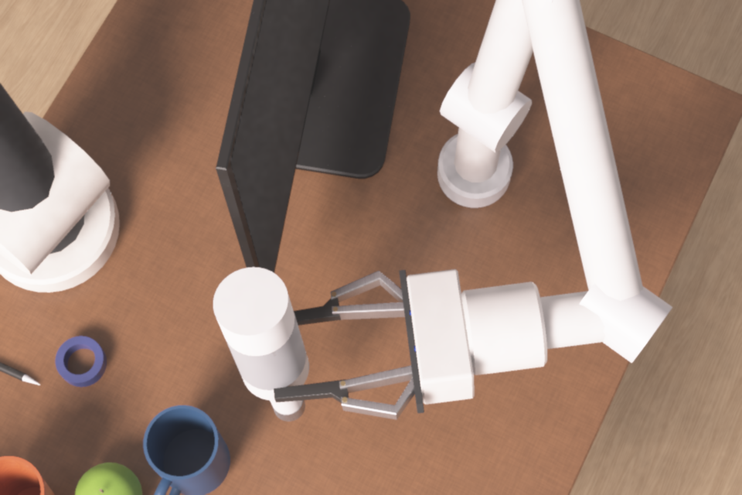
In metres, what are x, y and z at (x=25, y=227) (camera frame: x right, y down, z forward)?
(-0.327, -0.019, 1.266)

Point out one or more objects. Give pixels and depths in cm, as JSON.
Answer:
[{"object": "bottle", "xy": [263, 336], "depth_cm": 105.1}]

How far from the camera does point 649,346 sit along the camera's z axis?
217.0cm

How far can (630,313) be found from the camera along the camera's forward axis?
1125 millimetres

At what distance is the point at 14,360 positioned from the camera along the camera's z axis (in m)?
1.370

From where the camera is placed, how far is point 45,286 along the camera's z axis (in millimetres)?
1370

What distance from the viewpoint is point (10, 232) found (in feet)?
4.127

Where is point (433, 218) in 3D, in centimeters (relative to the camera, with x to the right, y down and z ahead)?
(6.6, -3.1, 141.7)

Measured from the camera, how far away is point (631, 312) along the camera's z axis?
1125mm

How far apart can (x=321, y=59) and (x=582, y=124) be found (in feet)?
1.479

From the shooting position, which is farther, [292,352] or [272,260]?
[272,260]

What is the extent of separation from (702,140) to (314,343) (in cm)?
47.2

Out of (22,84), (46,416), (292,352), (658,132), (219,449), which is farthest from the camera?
(22,84)

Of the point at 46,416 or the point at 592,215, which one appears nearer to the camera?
the point at 592,215

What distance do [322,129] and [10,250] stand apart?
0.363 m

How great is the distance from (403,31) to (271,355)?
1.714 ft

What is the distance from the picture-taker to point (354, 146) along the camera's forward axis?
143.3cm

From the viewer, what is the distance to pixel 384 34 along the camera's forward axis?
4.840 ft
